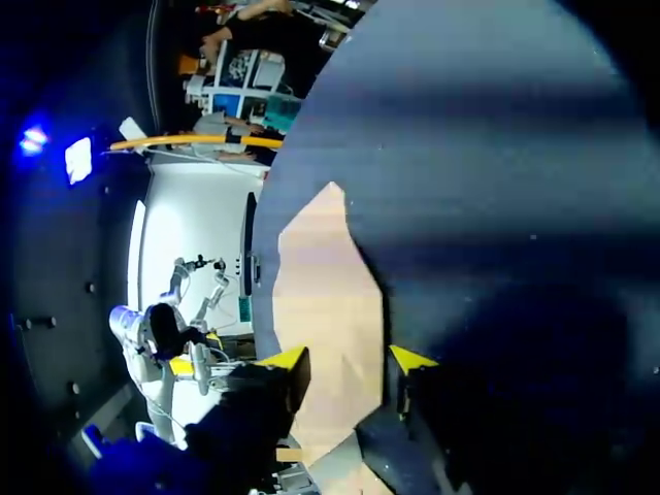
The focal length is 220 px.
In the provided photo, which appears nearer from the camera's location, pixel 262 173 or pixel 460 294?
pixel 460 294

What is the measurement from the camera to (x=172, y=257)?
246.0cm

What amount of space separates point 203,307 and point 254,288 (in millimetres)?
1760

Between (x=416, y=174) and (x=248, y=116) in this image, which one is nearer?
(x=416, y=174)

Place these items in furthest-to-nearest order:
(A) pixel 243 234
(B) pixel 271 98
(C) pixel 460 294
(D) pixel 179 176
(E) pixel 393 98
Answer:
(D) pixel 179 176 > (B) pixel 271 98 > (A) pixel 243 234 > (E) pixel 393 98 > (C) pixel 460 294

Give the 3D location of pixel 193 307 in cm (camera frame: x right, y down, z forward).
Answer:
(-223.0, 63.3, 256.2)

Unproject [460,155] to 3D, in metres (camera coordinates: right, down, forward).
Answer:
(0.046, -0.043, 0.069)

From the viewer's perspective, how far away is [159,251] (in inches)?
92.41

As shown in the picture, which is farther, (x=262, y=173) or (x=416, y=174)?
(x=262, y=173)

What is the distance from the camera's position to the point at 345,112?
150 mm

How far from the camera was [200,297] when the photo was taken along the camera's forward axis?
103.90 inches

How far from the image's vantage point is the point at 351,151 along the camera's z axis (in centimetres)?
14.3

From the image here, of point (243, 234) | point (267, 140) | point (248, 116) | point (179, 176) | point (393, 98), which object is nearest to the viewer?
point (393, 98)

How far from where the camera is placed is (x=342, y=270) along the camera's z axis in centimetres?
14.7

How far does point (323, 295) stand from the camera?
174 millimetres

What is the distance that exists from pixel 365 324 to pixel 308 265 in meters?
0.10

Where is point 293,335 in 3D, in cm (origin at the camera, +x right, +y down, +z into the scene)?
(-6.4, 8.8, 25.3)

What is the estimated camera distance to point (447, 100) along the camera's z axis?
6.9 cm

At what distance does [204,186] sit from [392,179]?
375.3cm

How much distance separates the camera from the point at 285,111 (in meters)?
2.02

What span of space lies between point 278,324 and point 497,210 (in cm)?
32.9

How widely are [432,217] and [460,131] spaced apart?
0.04 metres

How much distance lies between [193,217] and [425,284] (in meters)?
3.60
